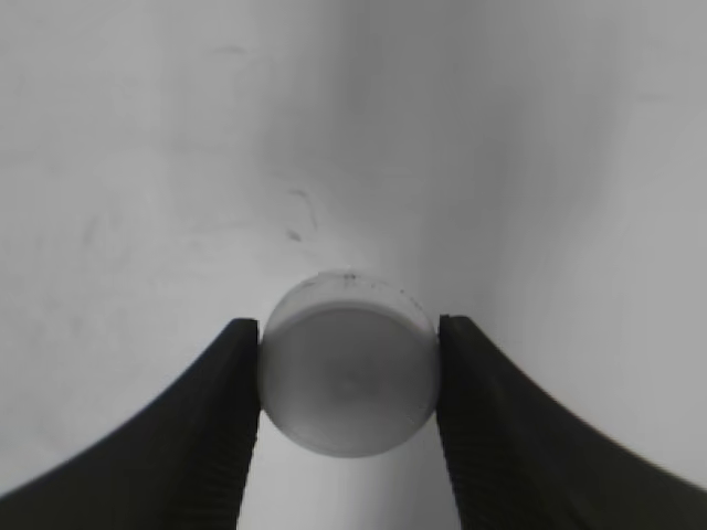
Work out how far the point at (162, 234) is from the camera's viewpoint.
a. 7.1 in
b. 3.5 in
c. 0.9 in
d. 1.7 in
a. 7.1 in
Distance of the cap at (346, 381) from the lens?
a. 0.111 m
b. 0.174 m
a. 0.111 m
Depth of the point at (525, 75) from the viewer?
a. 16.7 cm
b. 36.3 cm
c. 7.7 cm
a. 16.7 cm
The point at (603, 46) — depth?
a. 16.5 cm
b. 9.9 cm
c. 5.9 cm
a. 16.5 cm
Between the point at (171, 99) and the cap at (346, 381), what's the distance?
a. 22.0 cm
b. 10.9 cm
b. 10.9 cm
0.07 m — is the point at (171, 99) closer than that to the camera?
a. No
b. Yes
a. No
